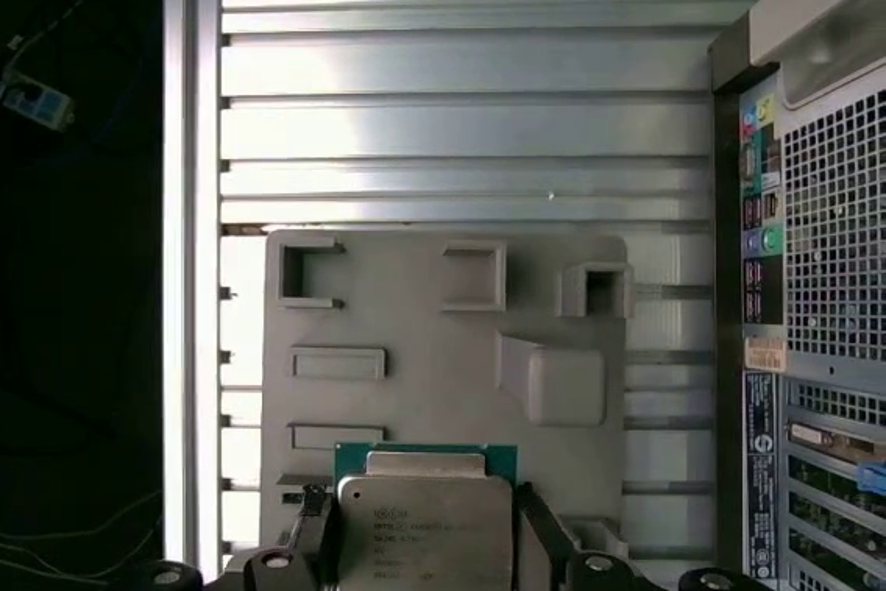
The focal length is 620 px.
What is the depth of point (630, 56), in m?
0.37
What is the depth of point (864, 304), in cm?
26.1
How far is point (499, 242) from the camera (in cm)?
33.4
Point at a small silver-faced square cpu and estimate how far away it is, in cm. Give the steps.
Position in the image: (426, 520)
Opposite edges: (343, 542), (512, 542)
Apparent span = 512 - 343 = 169 px
True span ~ 4.0 cm
Depth = focal length * true span / apparent span = 620 * 4.0 / 169 = 14.7 cm
